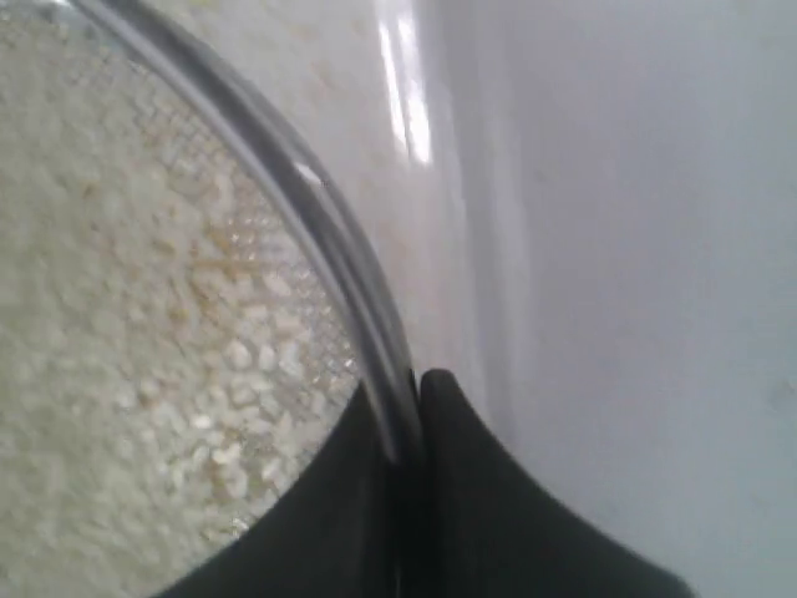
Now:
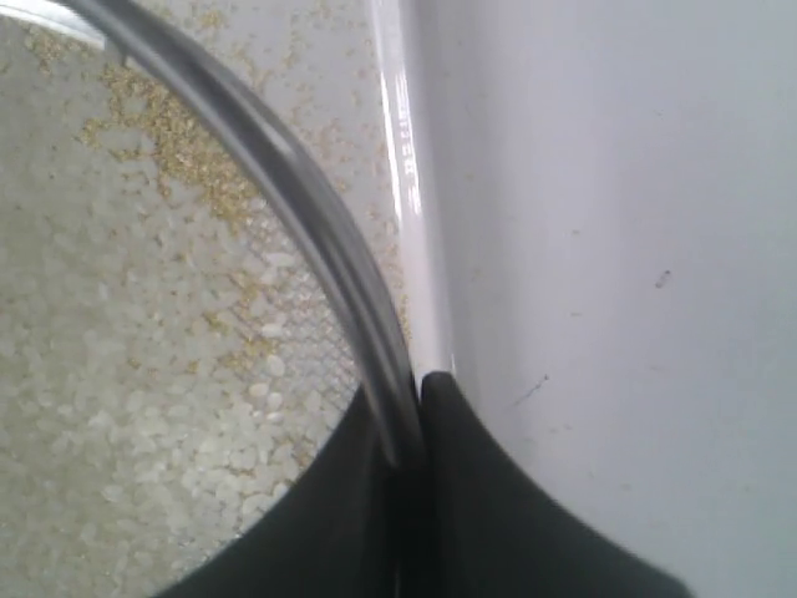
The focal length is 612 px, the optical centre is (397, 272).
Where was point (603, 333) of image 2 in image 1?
[710, 471]
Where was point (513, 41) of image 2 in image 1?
[578, 75]
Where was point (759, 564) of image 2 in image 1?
out of view
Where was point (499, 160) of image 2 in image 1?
[562, 242]
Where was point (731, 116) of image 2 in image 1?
out of view
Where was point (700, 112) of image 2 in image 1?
out of view
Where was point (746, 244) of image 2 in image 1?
out of view
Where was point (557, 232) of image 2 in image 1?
[645, 339]
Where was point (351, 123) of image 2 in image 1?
[356, 199]
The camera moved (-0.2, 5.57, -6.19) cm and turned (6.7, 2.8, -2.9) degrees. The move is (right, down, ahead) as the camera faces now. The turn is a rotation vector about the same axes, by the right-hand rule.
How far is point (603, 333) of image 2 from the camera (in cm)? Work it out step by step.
In image 1: (710, 471)
Lens distortion: small
Corrected for the turn = (710, 471) rotated by (-6.7, -2.8, 2.9) degrees = (674, 563)
Shift in y = 563 − 333 = 230 px
Pixels from centre = 563 − 272 = 291 px
Depth = (focal length × move down − pixels from centre × move ahead) / shift = (612 × 5.57 − 291 × (-6.19)) / 230 = (3408.84 − (-1801.29)) / 230 = 5210.13 / 230 = 22.7 cm
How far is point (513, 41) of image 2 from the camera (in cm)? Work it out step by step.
In image 1: (578, 75)
Lens distortion: small
Corrected for the turn = (578, 75) rotated by (-6.7, -2.8, 2.9) degrees = (549, 162)
Shift in y = 162 − 41 = 121 px
Pixels from centre = 162 − 272 = -110 px
Depth = (focal length × move down − pixels from centre × move ahead) / shift = (612 × 5.57 − (-110) × (-6.19)) / 121 = (3408.84 − 680.9) / 121 = 2727.94 / 121 = 22.5 cm
